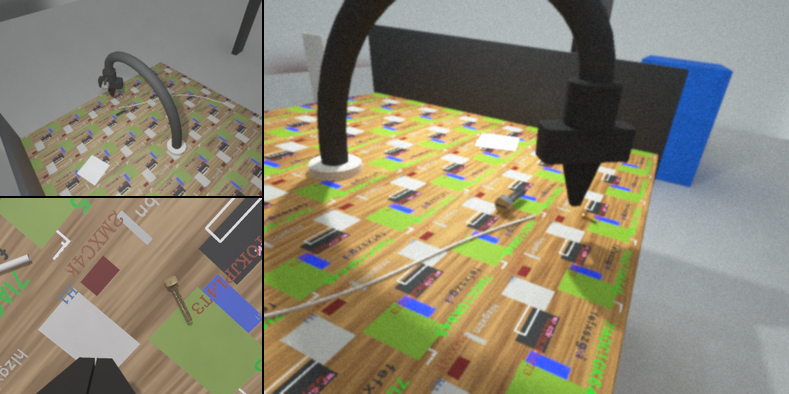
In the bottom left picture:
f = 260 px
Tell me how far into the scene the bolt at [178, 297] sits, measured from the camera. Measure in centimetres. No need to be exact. Approx. 16 cm.
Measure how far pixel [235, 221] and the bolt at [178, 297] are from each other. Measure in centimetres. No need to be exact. Approx. 6 cm.
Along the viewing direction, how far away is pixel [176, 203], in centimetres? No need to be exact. Approx. 16 cm.
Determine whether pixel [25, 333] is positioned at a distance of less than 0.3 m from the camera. Yes.
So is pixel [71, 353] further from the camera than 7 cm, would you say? Yes.
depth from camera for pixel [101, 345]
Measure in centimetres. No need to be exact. Approx. 17 cm.
